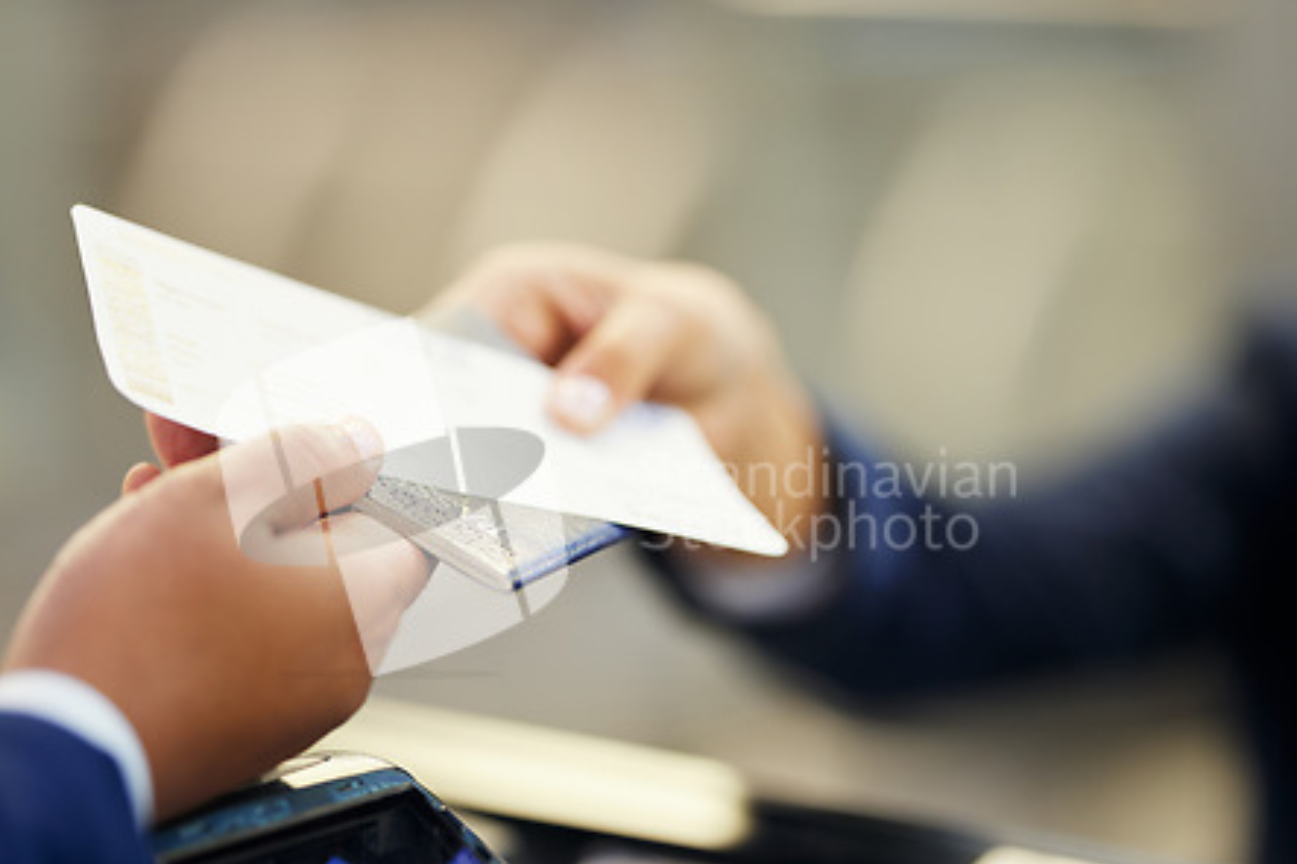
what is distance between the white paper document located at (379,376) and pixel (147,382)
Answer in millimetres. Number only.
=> 65
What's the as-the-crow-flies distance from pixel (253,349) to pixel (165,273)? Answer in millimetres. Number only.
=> 28
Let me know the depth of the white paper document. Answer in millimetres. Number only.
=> 426
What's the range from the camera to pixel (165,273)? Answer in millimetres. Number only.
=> 398
